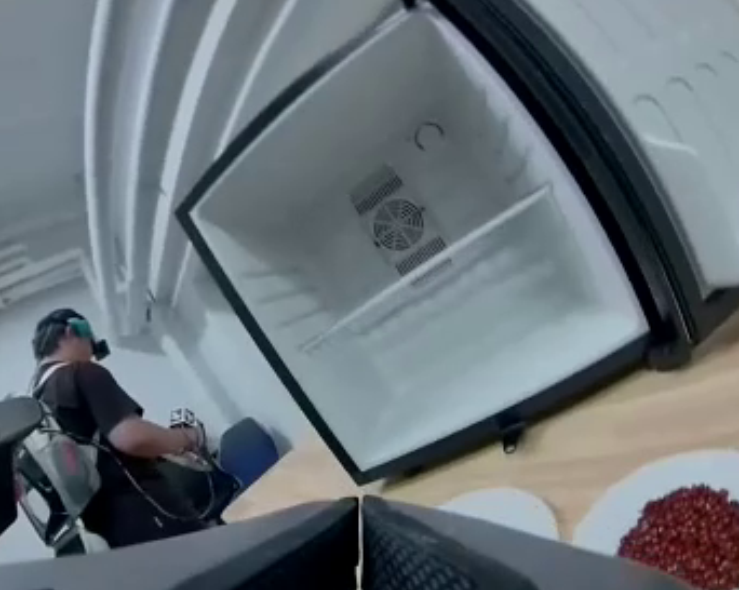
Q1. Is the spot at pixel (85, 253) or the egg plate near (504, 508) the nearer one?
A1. Should be the egg plate near (504, 508).

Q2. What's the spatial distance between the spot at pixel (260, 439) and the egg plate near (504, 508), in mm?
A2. 2100 mm

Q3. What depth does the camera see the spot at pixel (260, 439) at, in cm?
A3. It's 199.5 cm away.

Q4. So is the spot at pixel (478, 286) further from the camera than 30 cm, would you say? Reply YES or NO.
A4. YES

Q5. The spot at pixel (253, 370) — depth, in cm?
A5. Maybe 207.6 cm.

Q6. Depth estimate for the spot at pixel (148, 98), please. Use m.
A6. Depth: 0.925 m.

